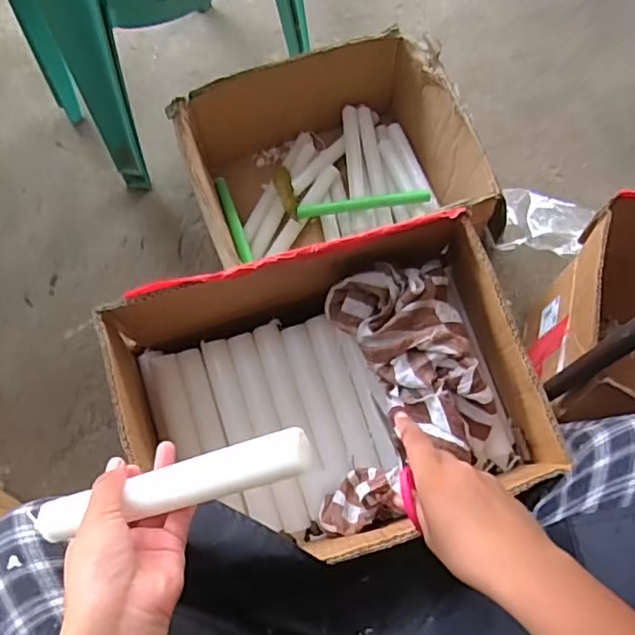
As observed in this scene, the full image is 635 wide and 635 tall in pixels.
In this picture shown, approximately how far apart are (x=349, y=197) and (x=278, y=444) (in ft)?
2.565

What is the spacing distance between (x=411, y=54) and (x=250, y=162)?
1.192 feet

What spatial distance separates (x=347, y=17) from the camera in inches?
52.22

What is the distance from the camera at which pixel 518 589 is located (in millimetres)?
349

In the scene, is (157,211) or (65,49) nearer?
(65,49)

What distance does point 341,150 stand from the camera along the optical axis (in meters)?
1.128

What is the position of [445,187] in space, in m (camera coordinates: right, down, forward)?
(0.240, -0.243, 1.094)

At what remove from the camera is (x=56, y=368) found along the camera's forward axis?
105.7 centimetres

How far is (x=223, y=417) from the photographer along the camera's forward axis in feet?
2.053

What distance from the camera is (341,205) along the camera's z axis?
1.090 m

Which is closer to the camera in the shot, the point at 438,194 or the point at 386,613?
the point at 386,613

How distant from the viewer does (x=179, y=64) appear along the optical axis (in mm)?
1272

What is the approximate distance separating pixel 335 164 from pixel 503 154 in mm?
358

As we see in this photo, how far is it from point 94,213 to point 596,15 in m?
1.174

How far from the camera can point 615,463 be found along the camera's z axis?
1.502ft

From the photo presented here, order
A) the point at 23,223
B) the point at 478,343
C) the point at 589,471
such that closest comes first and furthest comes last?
the point at 589,471 → the point at 478,343 → the point at 23,223

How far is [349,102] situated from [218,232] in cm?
42.7

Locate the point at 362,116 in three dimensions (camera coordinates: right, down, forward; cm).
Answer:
(8.8, -39.6, 114.8)

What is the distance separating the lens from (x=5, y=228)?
3.740ft

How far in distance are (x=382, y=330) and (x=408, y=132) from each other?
71.3cm

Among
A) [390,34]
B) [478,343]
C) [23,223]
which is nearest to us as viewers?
[478,343]

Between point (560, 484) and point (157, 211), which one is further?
point (157, 211)

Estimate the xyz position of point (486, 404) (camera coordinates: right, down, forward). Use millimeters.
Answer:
(158, 81, 547)
